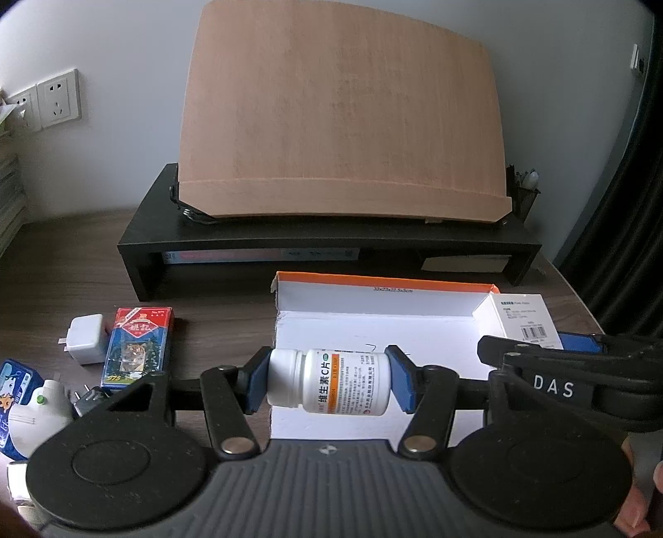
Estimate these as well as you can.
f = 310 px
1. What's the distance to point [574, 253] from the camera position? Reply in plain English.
It's roughly 0.623 m from the lens.
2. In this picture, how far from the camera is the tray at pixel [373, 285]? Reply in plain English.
Close to 0.283 m.
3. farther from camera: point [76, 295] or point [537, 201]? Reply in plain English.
Probably point [537, 201].
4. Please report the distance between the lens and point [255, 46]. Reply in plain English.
I'd estimate 0.249 m.
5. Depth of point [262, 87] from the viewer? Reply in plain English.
I'd say 0.260 m.
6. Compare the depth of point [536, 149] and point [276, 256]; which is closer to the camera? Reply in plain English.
Point [276, 256] sits closer.
